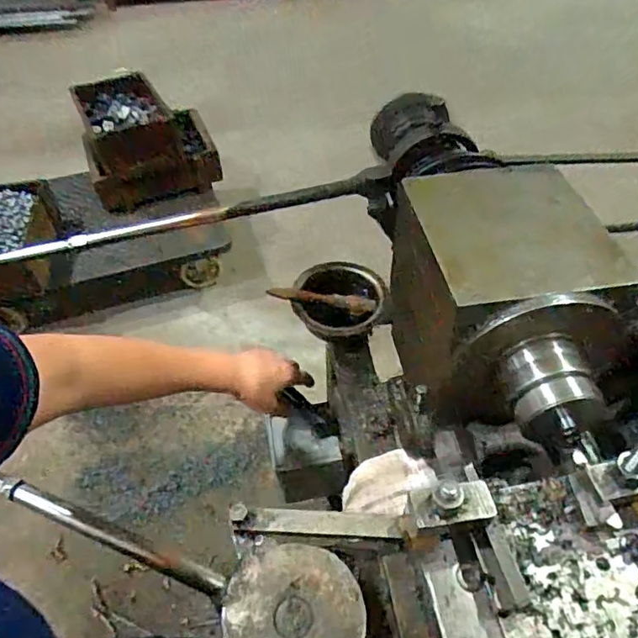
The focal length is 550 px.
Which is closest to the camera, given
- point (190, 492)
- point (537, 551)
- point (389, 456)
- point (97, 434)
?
point (537, 551)

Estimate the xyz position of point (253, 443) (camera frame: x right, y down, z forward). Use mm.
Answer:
(-175, 330, 1464)

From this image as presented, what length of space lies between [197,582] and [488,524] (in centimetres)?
22.0

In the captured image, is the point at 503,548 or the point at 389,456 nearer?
the point at 503,548

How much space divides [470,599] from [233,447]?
1.156 m

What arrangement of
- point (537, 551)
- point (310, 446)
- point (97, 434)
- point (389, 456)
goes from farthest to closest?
point (97, 434) > point (310, 446) > point (389, 456) > point (537, 551)

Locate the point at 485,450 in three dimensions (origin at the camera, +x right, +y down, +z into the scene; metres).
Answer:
(0.168, 0.134, 0.558)

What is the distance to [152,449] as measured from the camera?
1.485 m

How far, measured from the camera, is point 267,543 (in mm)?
427

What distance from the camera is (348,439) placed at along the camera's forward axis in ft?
2.327

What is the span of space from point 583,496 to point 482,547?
93 mm

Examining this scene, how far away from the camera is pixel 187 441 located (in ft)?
4.944

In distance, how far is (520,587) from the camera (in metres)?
0.367

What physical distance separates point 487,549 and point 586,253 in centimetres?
39.5

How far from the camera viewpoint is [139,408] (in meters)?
1.553

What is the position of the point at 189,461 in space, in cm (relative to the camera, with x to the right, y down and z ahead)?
(-34.2, 37.4, 145.5)

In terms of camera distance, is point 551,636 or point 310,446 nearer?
point 551,636

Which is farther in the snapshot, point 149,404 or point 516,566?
point 149,404

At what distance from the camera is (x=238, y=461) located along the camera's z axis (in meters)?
1.424

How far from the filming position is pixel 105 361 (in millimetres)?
471

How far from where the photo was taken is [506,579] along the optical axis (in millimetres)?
367

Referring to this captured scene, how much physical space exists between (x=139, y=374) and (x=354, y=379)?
1.083 ft

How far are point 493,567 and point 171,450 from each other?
1.246 m
